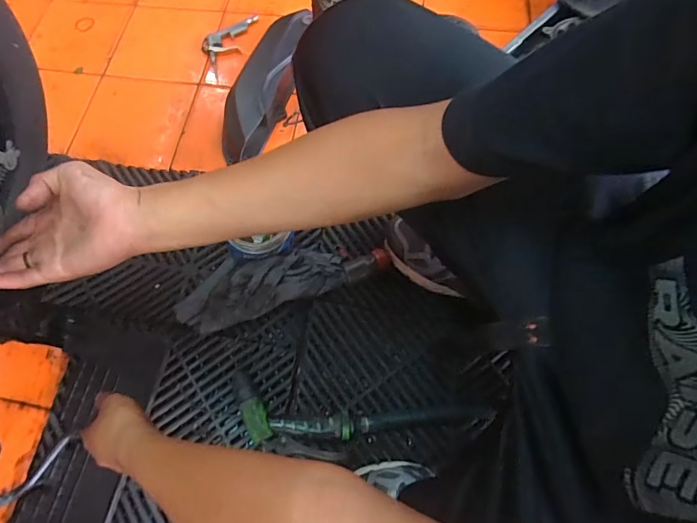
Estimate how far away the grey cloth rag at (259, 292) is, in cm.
66.1
